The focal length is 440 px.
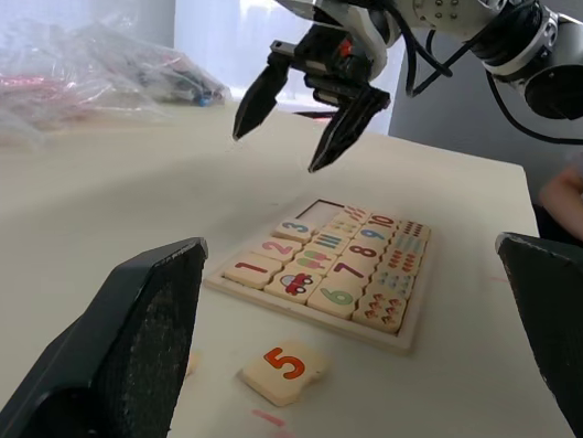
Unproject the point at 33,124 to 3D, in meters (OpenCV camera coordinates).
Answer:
(-0.297, -0.110, 0.507)

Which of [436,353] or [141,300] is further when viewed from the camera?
[436,353]

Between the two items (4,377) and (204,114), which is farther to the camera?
(204,114)

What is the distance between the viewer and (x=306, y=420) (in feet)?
0.608

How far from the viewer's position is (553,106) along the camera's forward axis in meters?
0.386

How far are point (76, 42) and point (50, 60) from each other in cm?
11.7

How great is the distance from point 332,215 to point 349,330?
17.3 cm

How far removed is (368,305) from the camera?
0.870 ft

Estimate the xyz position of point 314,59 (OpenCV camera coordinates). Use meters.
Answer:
(0.018, -0.127, 0.339)

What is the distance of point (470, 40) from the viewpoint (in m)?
0.359

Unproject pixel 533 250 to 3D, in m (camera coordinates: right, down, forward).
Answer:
(0.050, 0.007, 0.087)

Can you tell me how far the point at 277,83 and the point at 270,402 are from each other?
0.875 ft

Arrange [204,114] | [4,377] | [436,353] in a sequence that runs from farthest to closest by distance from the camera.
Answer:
[204,114] → [436,353] → [4,377]

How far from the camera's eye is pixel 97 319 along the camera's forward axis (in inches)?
2.55

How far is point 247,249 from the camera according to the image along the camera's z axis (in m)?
0.314

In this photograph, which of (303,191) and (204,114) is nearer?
(303,191)

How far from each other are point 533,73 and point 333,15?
196 millimetres

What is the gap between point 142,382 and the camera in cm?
6.9

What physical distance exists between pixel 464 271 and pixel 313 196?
0.168 meters

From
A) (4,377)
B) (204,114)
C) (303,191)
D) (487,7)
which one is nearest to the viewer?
(4,377)

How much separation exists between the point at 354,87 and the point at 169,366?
305mm

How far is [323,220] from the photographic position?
38.9 centimetres

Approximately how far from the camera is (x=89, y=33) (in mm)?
694
